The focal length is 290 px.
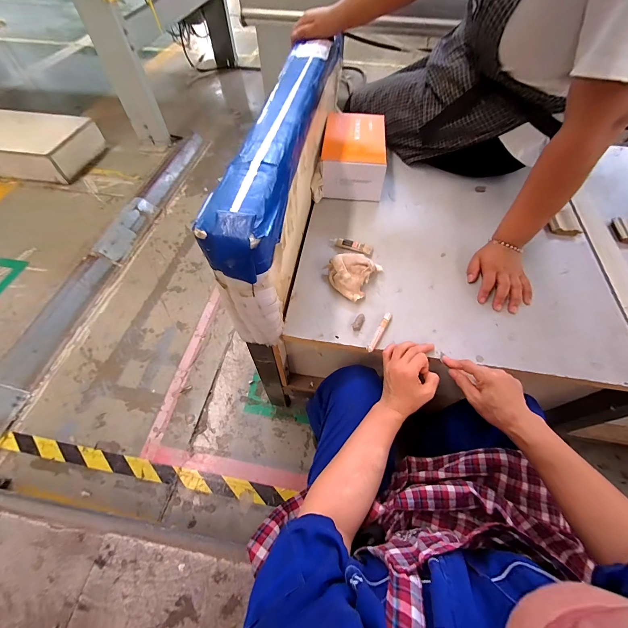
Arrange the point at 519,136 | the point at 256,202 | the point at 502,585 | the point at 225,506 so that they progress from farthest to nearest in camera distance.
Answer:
the point at 225,506 → the point at 519,136 → the point at 256,202 → the point at 502,585

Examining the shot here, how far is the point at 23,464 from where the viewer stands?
0.89 metres

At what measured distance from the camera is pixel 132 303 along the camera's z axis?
1.20 meters

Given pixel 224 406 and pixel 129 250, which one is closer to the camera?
pixel 224 406

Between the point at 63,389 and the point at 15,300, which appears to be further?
the point at 15,300

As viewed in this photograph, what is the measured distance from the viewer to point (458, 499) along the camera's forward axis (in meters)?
0.42

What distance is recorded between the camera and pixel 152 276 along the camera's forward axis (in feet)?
4.16

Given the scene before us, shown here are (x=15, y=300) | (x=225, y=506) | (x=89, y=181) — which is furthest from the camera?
(x=89, y=181)

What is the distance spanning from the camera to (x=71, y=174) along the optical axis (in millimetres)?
1629

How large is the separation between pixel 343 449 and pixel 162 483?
0.71 meters

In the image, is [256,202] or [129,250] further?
[129,250]

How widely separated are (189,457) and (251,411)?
0.22m

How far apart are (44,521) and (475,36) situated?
1269mm

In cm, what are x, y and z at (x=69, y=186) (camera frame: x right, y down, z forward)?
(-136.6, -71.5, 163.7)

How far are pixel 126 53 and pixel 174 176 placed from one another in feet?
1.90

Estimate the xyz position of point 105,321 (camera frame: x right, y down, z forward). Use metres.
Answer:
(-0.815, 0.031, 1.147)

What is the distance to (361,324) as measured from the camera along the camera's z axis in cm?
54.8

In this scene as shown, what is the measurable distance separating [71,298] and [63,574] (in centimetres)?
97.1

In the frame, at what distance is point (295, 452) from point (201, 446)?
0.29 metres

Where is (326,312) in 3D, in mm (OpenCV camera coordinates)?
(25, -4, 569)

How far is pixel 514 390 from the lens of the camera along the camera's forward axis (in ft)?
1.44

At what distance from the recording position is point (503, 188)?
0.76 m

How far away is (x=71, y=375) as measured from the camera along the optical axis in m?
1.03
